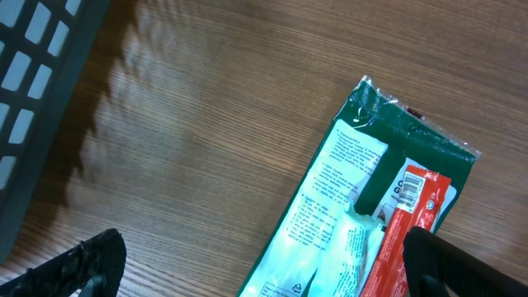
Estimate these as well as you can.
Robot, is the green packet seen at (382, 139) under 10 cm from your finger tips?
No.
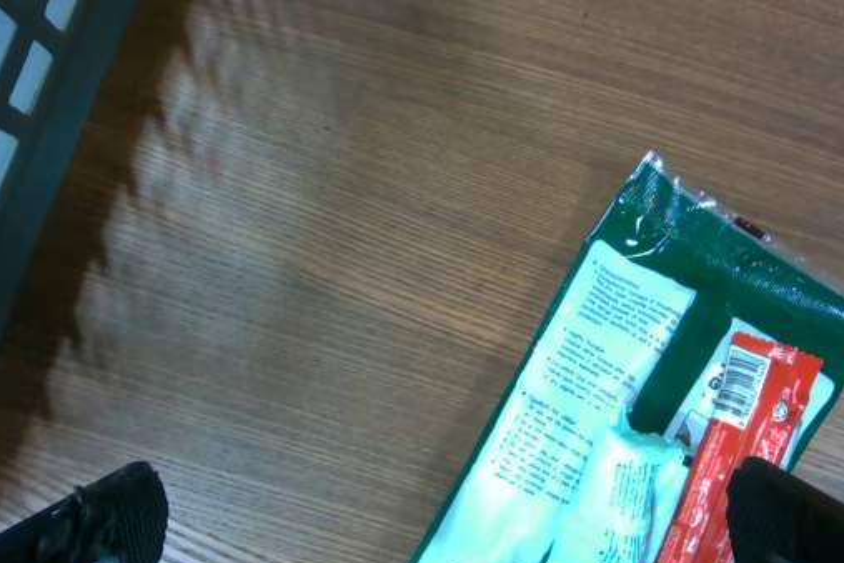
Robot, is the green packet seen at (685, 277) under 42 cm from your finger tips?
Yes.
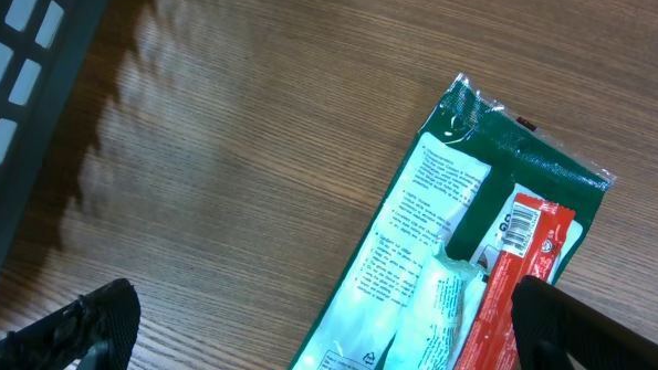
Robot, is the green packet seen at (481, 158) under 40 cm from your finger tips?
Yes.
